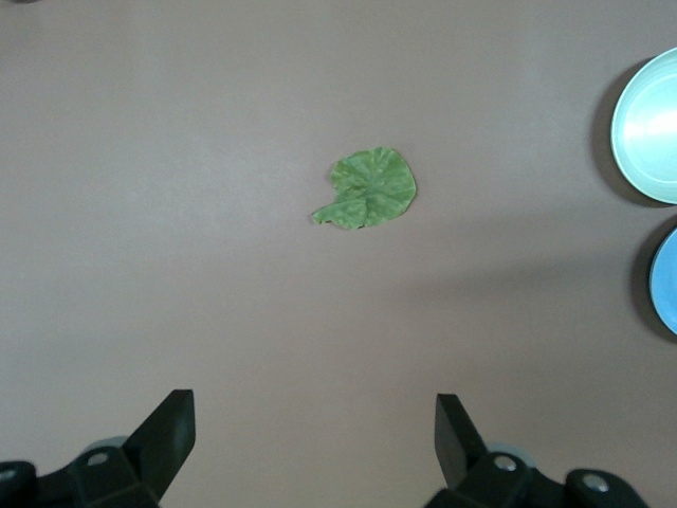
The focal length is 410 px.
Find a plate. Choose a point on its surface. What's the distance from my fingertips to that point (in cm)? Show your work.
Where the fingertips would meet: pixel (316, 413), depth ≈ 16.4 cm
Plate: pixel (645, 115), depth ≈ 53.3 cm
Forward = object depth − fingertip depth = 53.3 − 16.4 = 36.9 cm
Right of the fingertips ≈ 40.9 cm
Down from the fingertips ≈ -24.9 cm
Total distance = √(forward² + right² + down²) = √(36.9² + 40.9² + (-24.9)²) = 60.5 cm
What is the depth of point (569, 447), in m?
0.601
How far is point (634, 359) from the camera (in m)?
0.581
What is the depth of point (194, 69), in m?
0.565
